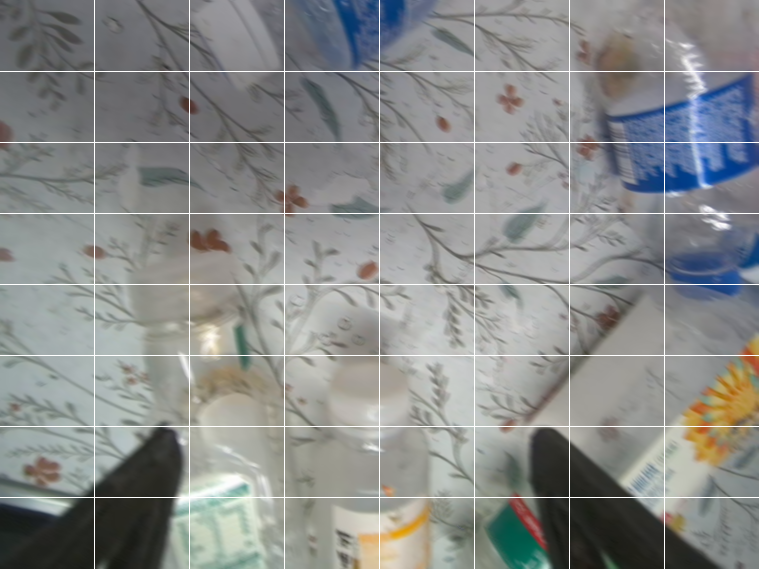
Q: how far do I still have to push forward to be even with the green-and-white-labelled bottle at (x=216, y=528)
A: 18 mm
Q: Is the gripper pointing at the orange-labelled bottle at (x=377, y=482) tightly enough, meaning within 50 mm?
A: No
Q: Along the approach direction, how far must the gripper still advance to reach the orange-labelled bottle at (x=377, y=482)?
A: 36 mm
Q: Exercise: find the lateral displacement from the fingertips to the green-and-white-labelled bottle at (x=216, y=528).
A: Left: 52 mm
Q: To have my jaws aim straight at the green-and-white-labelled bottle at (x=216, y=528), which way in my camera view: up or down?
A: Down
